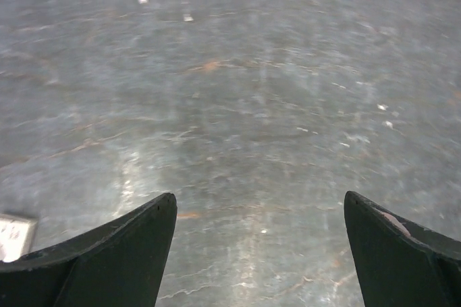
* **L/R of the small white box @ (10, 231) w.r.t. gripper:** left
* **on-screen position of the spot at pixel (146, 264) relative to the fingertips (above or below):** below
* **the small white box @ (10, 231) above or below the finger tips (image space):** below
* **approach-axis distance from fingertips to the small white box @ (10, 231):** 40 millimetres
